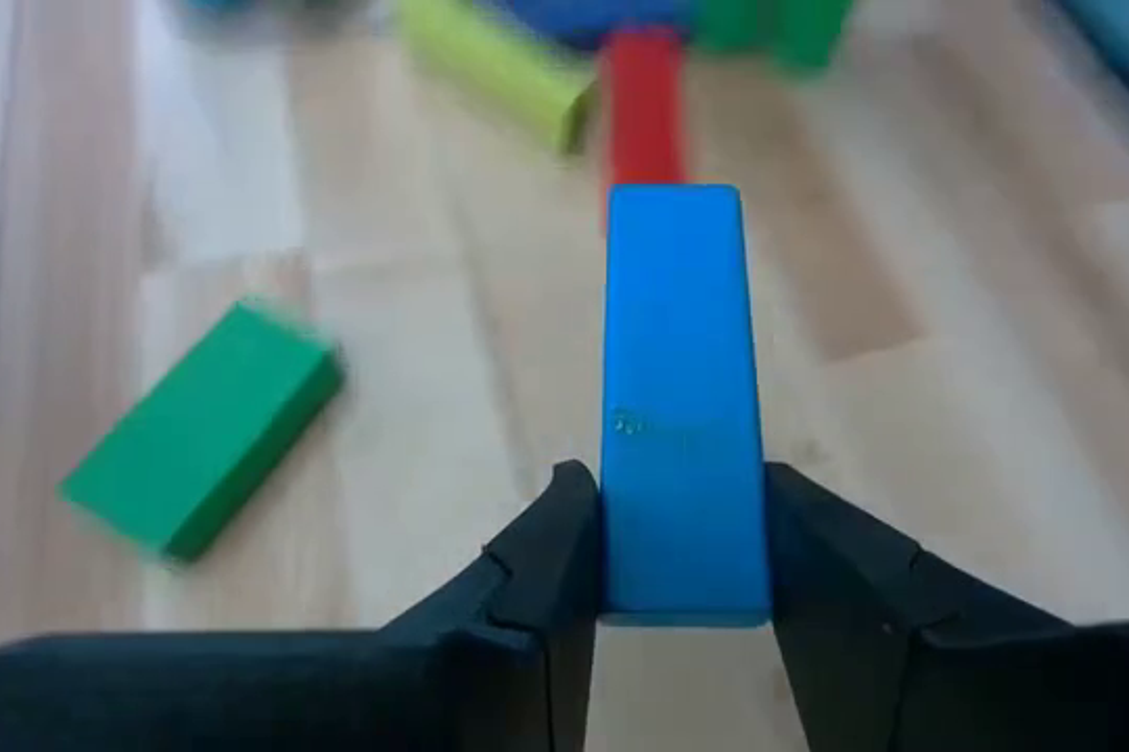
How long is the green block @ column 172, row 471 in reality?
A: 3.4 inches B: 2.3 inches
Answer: B
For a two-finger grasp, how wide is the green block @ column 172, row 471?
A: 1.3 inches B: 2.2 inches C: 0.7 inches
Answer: A
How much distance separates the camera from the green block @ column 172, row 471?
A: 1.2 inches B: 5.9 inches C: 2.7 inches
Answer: B
